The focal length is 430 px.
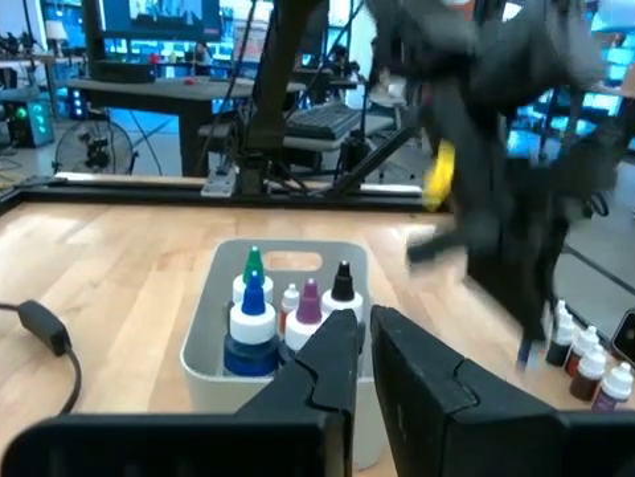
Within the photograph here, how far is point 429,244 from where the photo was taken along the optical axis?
0.275 meters

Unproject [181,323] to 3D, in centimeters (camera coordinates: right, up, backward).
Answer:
(-13.2, -8.3, -41.6)

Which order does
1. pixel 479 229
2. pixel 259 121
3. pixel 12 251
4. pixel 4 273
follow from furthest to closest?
pixel 259 121, pixel 12 251, pixel 4 273, pixel 479 229

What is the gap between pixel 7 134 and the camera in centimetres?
364.3

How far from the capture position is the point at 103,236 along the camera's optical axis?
1.925 feet

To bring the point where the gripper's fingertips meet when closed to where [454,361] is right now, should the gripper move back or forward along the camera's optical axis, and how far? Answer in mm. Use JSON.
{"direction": "back", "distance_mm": 36}

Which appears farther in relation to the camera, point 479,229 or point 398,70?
point 398,70

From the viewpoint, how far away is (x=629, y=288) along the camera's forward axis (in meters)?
2.231

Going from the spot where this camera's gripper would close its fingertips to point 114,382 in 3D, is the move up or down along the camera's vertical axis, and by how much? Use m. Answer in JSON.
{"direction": "down", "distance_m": 0.093}

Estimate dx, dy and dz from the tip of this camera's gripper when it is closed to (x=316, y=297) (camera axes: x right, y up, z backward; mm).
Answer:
(-11, -15, -147)

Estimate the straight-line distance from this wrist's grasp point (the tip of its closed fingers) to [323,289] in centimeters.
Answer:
32.2

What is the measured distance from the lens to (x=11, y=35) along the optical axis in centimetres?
382.7

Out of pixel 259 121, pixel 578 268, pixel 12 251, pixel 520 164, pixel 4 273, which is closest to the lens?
pixel 520 164

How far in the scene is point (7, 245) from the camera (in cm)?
53.5

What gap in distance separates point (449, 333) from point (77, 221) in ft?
1.751

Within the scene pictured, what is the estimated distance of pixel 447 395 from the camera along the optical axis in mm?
63

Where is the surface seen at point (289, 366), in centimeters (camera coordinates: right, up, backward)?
(-0.5, -2.2, -7.3)

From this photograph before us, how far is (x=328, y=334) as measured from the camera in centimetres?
8.7

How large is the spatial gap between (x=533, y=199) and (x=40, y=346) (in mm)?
414

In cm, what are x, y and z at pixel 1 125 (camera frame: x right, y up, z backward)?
(-266.9, 95.7, -360.8)

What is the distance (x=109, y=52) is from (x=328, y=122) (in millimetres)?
612

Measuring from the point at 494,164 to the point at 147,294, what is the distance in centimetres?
36.3

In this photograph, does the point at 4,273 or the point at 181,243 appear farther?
the point at 181,243

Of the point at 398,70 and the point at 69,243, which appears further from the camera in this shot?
the point at 69,243

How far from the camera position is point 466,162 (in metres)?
0.309

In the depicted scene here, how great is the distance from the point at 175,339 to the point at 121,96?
0.934 metres

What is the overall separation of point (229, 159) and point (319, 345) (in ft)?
2.268
